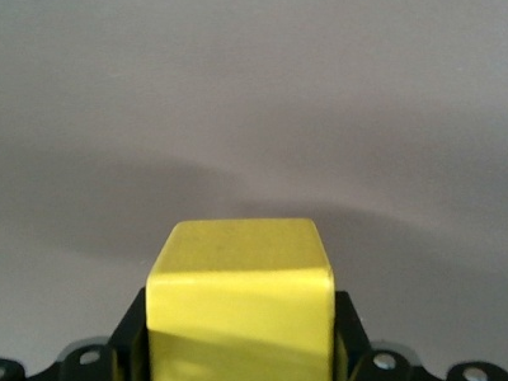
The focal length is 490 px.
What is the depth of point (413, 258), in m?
0.236
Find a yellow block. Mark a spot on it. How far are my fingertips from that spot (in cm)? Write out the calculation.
Where the fingertips would meet: at (249, 316), depth ~ 16.4 cm
Yellow block: at (240, 291), depth ~ 13.2 cm
Ahead = object depth - fingertip depth = 13.2 - 16.4 = -3.2 cm
Right of the fingertips ~ 0.0 cm
Down from the fingertips ~ -1.8 cm
Straight-line distance = sqrt(ahead**2 + right**2 + down**2) = sqrt((-3.2)**2 + 0.0**2 + (-1.8)**2) = 3.7 cm
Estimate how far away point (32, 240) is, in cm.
24.2
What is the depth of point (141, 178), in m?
0.232
